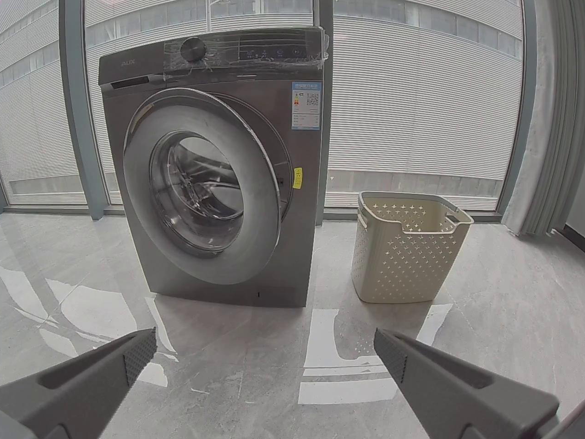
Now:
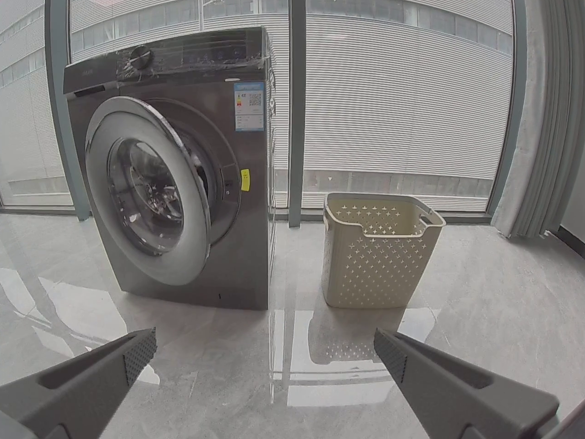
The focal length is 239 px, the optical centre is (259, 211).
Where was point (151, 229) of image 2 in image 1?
[193, 229]
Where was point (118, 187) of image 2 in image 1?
[157, 186]
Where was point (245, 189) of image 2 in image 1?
[296, 187]
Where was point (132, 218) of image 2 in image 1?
[174, 217]
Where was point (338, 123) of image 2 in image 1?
[360, 123]
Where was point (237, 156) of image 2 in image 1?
[290, 154]
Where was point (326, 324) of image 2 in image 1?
[361, 319]
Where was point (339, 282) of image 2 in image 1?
[374, 278]
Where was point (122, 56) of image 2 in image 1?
[169, 47]
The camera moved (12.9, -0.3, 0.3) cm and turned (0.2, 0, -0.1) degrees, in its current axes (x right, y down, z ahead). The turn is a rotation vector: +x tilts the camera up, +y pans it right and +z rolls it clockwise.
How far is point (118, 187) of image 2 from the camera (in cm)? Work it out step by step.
Match in image 1: (157, 186)
Lens distortion: too large to triangulate
Depth: about 64.7 cm
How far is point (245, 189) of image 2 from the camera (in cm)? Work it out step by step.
Match in image 1: (296, 187)
Lens distortion: small
With the camera's turn undone = (296, 187) rotated by (-0.2, 0, 0.1) degrees = (296, 188)
Shift in x = 296 - 245 = 51 px
Pixels from centre = 296 - 259 = 37 px
Depth = (focal length * move right - pixels from centre * move ahead) / shift = (239 * 12.9 - 37 * 0.3) / 51 = (3083.1 - 11.1) / 51 = 3072 / 51 = 60.2 cm
